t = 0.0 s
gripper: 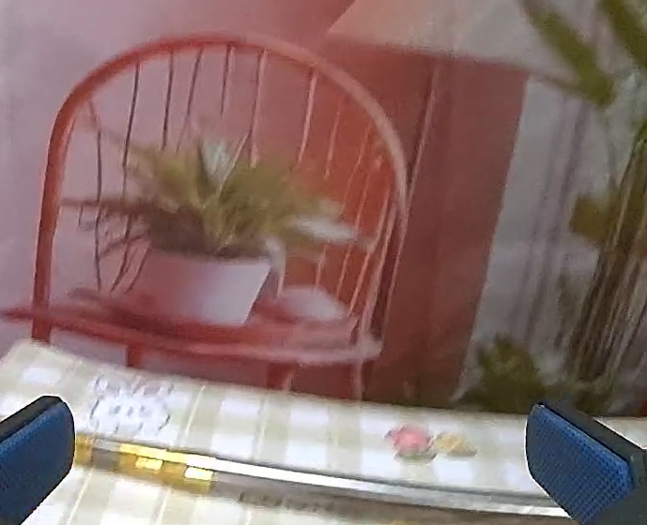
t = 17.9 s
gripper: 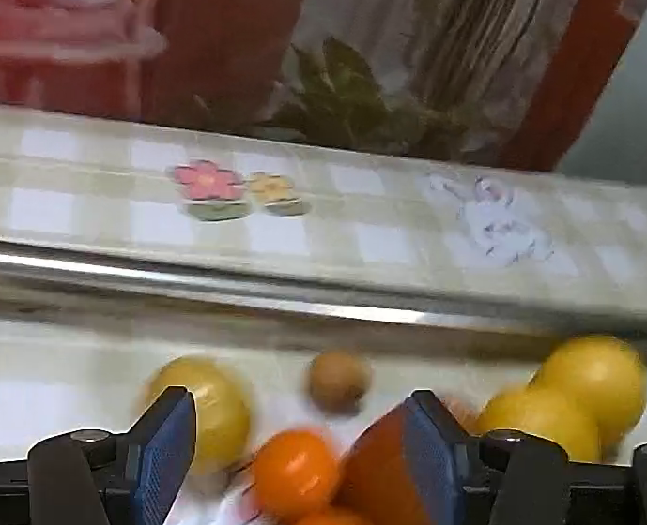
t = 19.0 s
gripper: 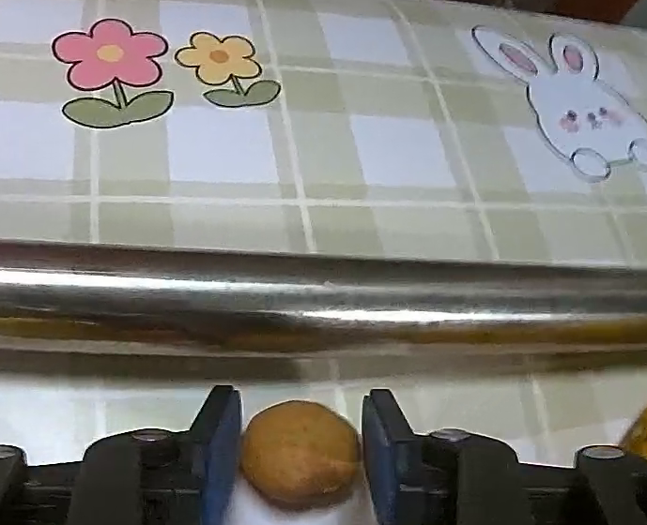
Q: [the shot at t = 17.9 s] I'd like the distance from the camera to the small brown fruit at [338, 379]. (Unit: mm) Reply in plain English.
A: Roughly 309 millimeters.
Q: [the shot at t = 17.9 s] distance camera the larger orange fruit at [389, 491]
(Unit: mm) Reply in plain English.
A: About 256 millimeters.
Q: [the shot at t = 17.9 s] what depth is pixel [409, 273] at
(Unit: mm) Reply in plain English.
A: About 406 millimeters from the camera.
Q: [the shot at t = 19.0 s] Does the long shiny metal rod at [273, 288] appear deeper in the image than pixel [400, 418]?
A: Yes
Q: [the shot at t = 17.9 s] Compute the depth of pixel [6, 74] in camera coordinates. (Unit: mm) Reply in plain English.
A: About 543 millimeters from the camera.
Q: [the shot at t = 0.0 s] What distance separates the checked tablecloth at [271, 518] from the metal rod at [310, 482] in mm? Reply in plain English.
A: Close to 41 millimeters.
